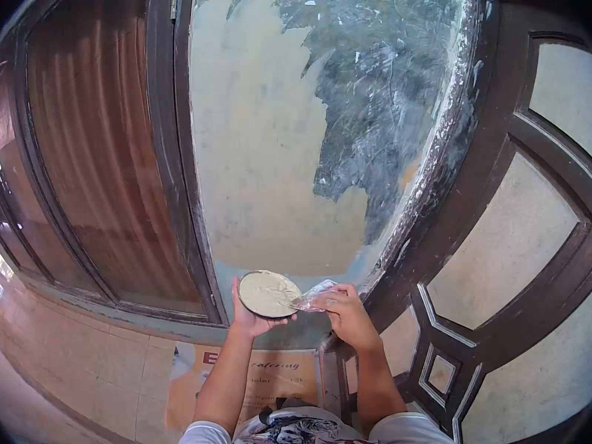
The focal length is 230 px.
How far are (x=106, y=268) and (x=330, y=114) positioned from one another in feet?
4.821

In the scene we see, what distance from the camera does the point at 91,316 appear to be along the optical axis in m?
1.077

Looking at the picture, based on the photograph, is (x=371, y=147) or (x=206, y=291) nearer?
(x=371, y=147)

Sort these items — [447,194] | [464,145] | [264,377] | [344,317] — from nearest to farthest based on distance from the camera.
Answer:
[344,317]
[464,145]
[447,194]
[264,377]

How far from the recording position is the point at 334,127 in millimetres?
464

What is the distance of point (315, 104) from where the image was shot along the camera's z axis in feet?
1.399

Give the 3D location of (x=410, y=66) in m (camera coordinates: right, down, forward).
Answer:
(0.249, -0.334, 0.357)

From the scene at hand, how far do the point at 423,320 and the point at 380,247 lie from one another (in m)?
0.291

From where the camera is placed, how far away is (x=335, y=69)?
37.6 cm

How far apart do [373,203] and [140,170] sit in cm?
87.6

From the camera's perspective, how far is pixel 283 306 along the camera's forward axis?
0.469 m

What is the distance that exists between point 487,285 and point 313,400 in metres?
1.266

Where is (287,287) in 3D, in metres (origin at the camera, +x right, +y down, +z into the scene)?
(-0.021, 0.163, 0.546)

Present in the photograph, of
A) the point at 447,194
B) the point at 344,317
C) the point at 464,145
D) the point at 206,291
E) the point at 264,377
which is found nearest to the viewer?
the point at 344,317

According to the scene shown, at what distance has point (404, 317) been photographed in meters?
0.688

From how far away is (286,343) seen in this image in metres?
1.254

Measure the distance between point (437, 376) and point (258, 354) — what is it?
116.2cm

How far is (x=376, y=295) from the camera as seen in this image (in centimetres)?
86.5

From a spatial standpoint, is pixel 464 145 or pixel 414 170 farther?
pixel 414 170

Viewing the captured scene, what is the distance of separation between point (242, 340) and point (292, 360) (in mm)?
1106

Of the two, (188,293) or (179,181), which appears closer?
(179,181)

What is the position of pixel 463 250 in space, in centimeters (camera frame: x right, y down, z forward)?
(43.1, 7.0, 46.6)

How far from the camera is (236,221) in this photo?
2.032 feet
